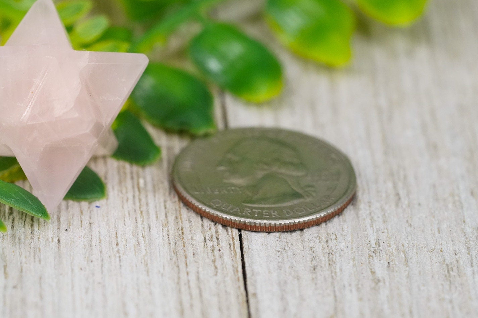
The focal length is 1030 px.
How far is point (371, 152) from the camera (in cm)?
15.1
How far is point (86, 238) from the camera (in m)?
0.14
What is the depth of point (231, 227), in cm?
13.7
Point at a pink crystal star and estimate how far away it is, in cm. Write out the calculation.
Location: (45, 103)
Edges: (5, 155), (85, 51)
Apparent span = √((85 − 5)² + (155 − 51)²) = 131 px
Physical span ≈ 1.7 cm
Depth = focal length × physical span ÷ apparent span = 1030 × 1.7 ÷ 131 = 13.4 cm
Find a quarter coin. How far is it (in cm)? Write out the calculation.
Location: (264, 178)
Edges: (173, 174), (355, 183)
Apparent span = √((355 − 173)² + (183 − 174)²) = 182 px
Physical span ≈ 2.5 cm
Depth = focal length × physical span ÷ apparent span = 1030 × 2.5 ÷ 182 = 14.1 cm
